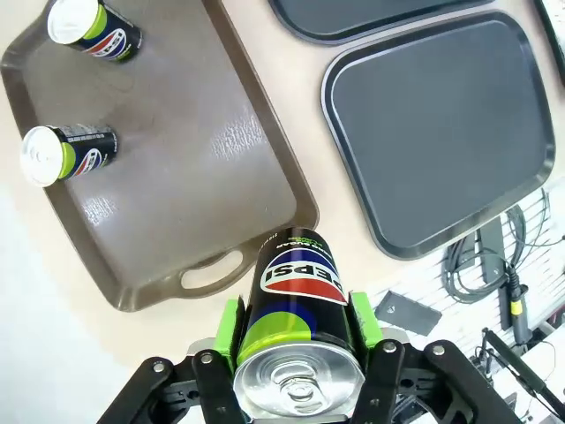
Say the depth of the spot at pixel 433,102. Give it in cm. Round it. 34 cm
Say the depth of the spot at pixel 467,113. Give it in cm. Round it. 35 cm
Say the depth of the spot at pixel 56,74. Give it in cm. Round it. 28 cm
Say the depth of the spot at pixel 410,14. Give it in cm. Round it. 30 cm
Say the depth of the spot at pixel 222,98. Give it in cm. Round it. 32 cm
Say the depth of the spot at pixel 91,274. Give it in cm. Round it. 34 cm
